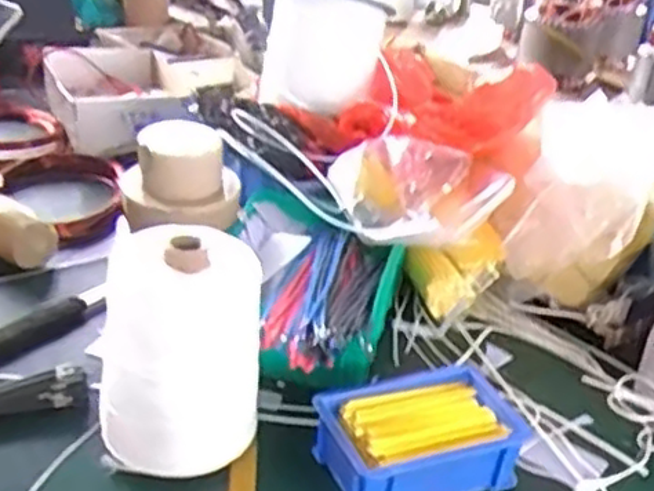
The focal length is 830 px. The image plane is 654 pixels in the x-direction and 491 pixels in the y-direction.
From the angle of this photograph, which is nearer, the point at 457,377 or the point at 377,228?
the point at 457,377

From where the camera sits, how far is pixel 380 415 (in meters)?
0.625

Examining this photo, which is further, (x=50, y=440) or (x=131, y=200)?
(x=131, y=200)

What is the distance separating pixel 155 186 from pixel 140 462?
0.286m

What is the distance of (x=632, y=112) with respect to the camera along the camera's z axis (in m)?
0.831

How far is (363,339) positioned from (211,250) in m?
0.145

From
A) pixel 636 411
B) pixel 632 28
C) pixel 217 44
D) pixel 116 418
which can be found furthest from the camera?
pixel 632 28

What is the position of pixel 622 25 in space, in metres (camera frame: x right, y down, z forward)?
(0.578, -0.427, 1.640)

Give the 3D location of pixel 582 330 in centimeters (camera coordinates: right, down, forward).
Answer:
(25.6, 8.5, 82.3)

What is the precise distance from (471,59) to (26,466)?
1373 mm

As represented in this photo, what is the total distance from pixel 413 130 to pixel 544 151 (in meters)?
0.135

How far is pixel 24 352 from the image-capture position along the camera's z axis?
0.727 metres

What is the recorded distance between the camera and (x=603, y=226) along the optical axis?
76.7cm

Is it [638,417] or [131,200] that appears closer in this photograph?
[638,417]

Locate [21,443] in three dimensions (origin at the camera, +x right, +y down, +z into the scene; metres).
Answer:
(-0.229, 0.149, 0.618)

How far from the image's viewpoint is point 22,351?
0.728 metres

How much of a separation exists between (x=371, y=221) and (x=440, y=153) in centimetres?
10.1

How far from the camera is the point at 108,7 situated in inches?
56.57

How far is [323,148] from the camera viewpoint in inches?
37.19

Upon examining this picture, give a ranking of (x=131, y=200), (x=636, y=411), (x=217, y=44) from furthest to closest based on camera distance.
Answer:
1. (x=217, y=44)
2. (x=131, y=200)
3. (x=636, y=411)

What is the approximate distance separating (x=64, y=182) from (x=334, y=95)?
1.172 feet

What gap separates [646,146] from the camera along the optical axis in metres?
0.819

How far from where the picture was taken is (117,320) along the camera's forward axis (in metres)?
0.577
